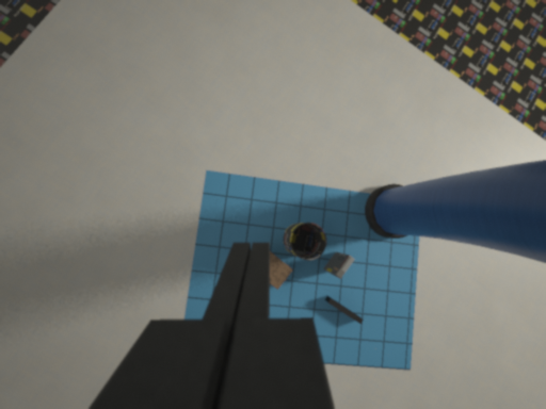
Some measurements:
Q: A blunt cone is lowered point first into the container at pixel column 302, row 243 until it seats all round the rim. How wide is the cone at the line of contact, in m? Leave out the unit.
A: 0.049
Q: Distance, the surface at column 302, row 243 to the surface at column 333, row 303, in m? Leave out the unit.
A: 0.102
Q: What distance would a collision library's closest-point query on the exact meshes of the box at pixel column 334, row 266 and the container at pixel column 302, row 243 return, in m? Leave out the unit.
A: 0.034
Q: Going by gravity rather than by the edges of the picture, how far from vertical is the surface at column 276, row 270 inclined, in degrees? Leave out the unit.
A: 90
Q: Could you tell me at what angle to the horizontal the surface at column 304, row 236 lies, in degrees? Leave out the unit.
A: 0
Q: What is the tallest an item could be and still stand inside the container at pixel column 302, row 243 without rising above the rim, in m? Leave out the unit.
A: 0.057
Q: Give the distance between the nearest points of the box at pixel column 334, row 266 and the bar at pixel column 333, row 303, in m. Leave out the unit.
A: 0.036
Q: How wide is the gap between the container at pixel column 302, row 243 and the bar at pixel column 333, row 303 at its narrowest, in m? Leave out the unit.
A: 0.074
